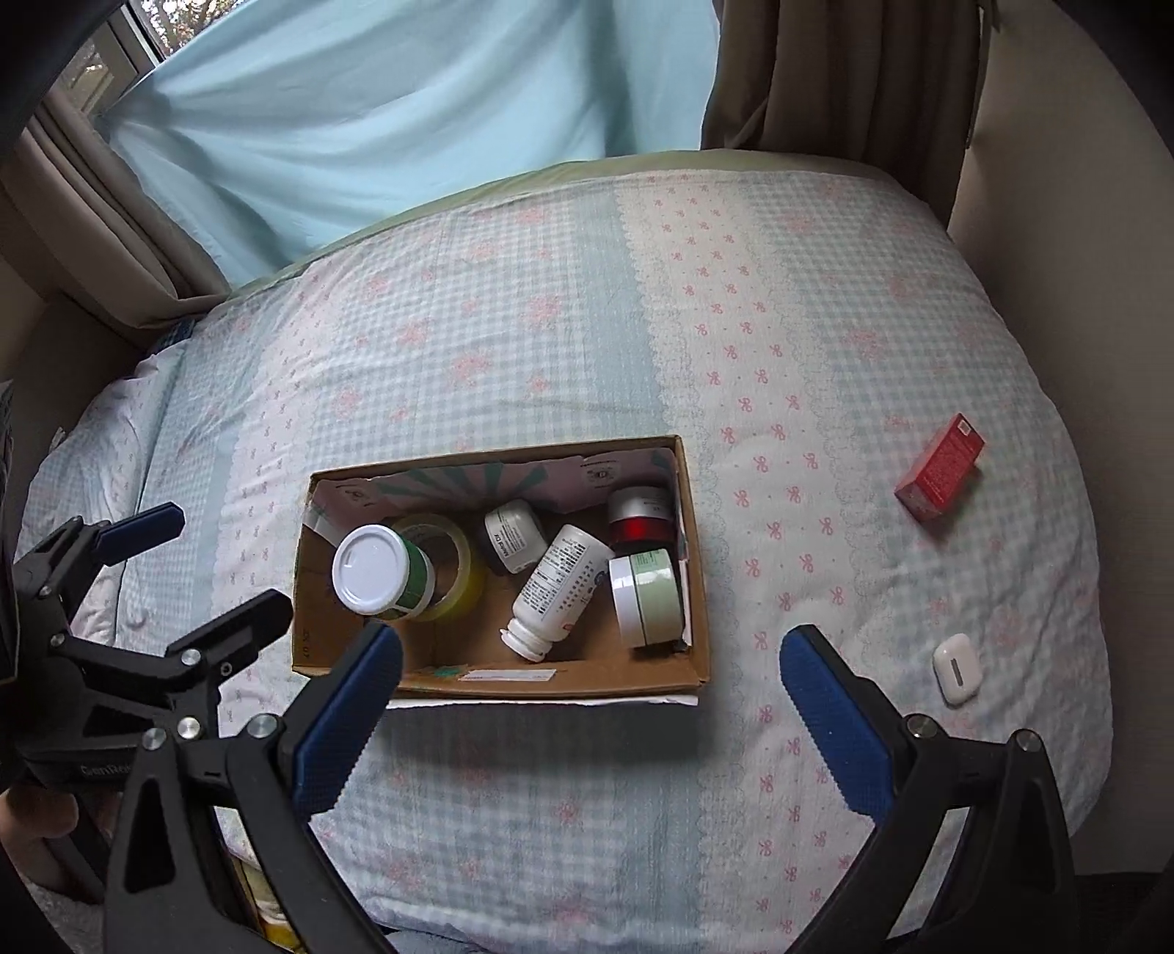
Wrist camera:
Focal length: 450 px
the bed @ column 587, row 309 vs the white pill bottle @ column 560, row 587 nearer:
The white pill bottle
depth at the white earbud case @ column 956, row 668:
26.1 centimetres
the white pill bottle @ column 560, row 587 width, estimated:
4.7 centimetres
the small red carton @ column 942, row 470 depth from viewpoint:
30.0 centimetres
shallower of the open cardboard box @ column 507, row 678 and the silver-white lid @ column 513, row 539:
The open cardboard box
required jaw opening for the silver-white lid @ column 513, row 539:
4.0 centimetres
